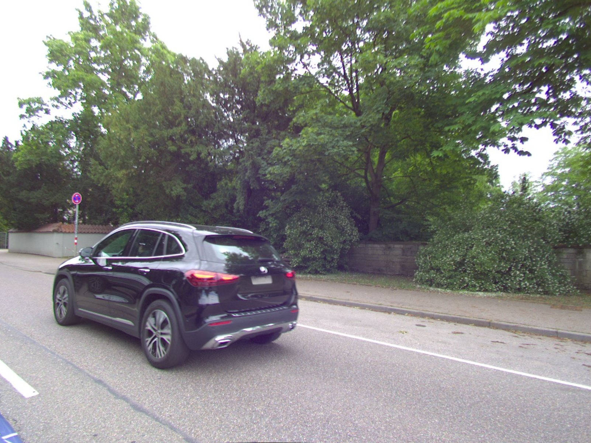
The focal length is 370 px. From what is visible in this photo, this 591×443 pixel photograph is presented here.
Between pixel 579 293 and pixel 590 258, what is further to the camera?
pixel 590 258

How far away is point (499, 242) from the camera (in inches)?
403

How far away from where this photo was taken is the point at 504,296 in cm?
969

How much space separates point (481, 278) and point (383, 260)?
5.06 meters

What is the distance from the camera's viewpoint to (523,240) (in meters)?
10.5

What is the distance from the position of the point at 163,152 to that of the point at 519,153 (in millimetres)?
14454

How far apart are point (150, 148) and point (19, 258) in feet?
41.2

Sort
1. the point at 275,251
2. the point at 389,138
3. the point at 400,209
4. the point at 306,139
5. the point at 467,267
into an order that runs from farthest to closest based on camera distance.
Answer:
the point at 400,209, the point at 389,138, the point at 467,267, the point at 306,139, the point at 275,251

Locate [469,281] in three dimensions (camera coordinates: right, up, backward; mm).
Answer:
(4815, -1614, -10598)

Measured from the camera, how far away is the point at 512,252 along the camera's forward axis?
33.5ft

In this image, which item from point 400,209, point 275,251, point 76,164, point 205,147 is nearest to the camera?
point 275,251

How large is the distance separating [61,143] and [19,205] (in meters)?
4.54

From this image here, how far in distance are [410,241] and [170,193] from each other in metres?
10.0

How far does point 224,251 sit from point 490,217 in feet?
30.5

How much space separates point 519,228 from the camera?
10603mm

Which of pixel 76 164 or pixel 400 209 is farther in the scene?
pixel 76 164

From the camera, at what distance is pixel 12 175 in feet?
73.3

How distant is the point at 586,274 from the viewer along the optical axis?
37.2 ft

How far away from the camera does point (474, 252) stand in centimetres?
1043

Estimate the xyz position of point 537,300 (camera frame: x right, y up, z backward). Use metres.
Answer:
(5.84, -1.86, -9.32)

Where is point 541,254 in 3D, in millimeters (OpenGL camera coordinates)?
(6697, -879, -10521)

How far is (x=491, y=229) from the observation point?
10.8 meters

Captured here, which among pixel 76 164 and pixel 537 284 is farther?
pixel 76 164
